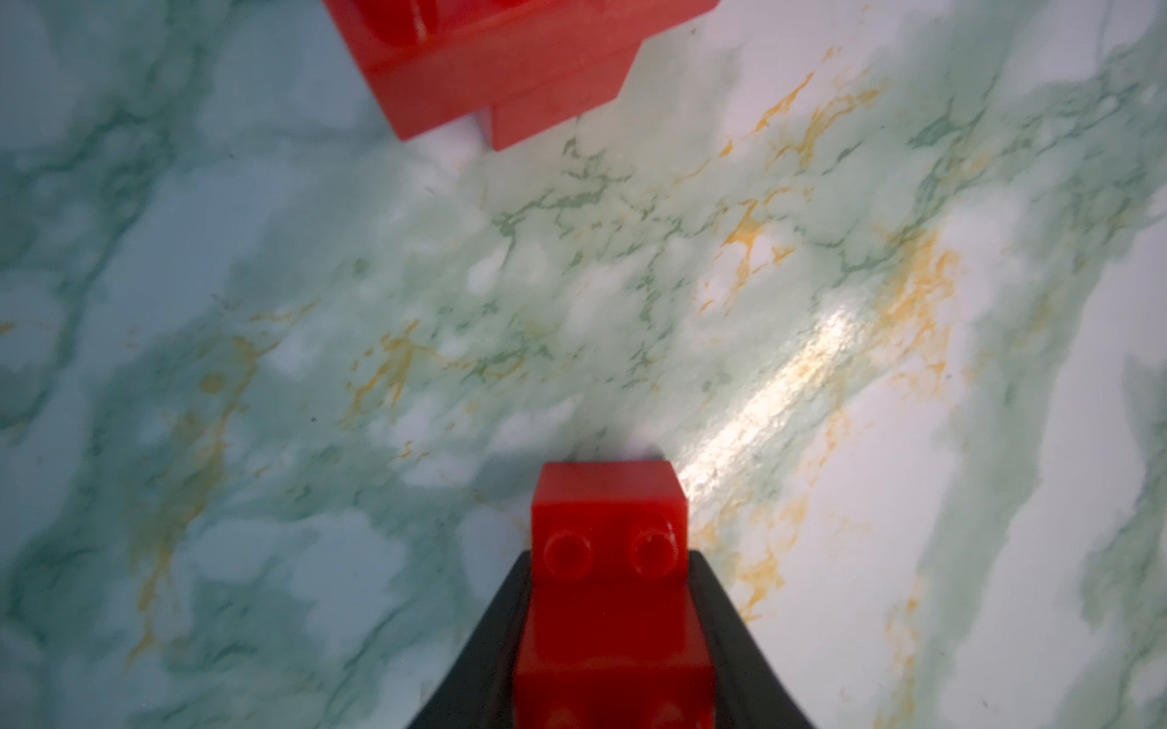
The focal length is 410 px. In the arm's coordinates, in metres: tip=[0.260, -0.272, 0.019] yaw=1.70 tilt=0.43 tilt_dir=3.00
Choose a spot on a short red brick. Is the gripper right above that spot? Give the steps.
Short red brick: pixel (608, 505)
Spot straight below the gripper: (602, 573)
Error right in the picture ≈ 0.000 m
Error up in the picture ≈ 0.021 m
Picture right, in the arm's axes = (cos(yaw), sin(yaw)) = (cos(1.70), sin(1.70)) = (-0.129, 0.992)
Picture up, in the arm's axes = (-sin(yaw), cos(yaw)) = (-0.992, -0.129)
Move = error right · picture right + error up · picture up = 0.000 · (-0.129, 0.992) + 0.021 · (-0.992, -0.129) = (-0.021, -0.003) m
Goal = tip + move = (0.260, -0.272) + (-0.021, -0.003) = (0.239, -0.275) m
Distance to move = √((-0.021)² + (-0.003)²) = 0.021 m
Lined up (within 0.02 m)? 0.021 ≥ 0.02, so no
